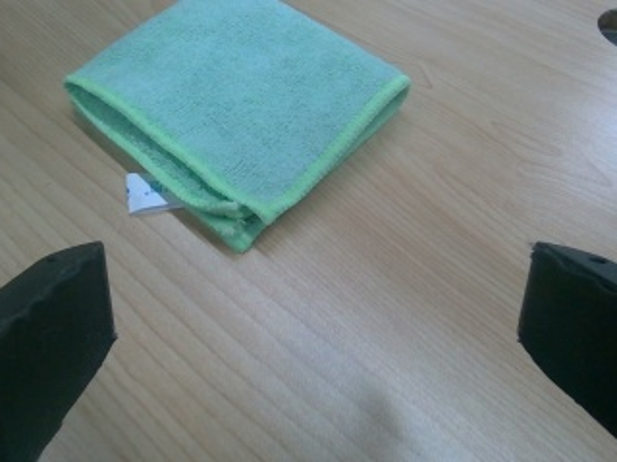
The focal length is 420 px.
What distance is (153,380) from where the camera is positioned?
14.8 cm

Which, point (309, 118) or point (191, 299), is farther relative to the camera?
point (309, 118)

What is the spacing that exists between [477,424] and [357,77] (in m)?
0.154

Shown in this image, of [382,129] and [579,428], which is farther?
[382,129]

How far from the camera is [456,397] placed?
15.5cm

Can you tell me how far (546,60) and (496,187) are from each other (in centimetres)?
10.8

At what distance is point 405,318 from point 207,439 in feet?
0.283

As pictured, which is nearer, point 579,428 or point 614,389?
point 614,389

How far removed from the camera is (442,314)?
0.171m

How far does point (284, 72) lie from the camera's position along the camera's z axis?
0.661ft

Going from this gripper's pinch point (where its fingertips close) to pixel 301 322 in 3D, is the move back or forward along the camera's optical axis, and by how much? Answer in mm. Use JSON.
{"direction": "forward", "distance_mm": 51}

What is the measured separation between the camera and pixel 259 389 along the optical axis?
150 millimetres

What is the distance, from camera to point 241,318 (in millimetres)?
162

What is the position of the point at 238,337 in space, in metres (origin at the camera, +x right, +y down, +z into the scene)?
(-0.027, 0.041, 0.158)

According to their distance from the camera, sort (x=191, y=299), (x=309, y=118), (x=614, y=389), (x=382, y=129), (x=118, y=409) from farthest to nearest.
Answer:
1. (x=382, y=129)
2. (x=309, y=118)
3. (x=191, y=299)
4. (x=118, y=409)
5. (x=614, y=389)

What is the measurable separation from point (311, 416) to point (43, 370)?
0.104 metres

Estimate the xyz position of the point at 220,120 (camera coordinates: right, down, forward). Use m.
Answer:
(-0.039, -0.050, 0.185)

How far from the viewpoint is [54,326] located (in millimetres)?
66

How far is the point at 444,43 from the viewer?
258mm

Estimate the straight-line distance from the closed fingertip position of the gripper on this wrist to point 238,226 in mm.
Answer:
66

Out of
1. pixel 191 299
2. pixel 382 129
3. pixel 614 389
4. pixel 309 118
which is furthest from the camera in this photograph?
pixel 382 129

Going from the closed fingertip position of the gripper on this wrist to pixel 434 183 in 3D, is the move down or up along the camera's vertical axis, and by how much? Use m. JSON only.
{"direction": "up", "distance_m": 0.029}

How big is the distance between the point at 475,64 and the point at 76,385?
258 mm

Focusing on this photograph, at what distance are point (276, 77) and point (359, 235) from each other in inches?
3.37

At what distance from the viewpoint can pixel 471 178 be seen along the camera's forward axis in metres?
0.207

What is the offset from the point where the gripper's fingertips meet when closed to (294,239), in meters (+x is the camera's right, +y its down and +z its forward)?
(-0.007, -0.003, 0.069)

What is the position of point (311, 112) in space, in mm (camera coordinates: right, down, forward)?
(1, -54, 193)
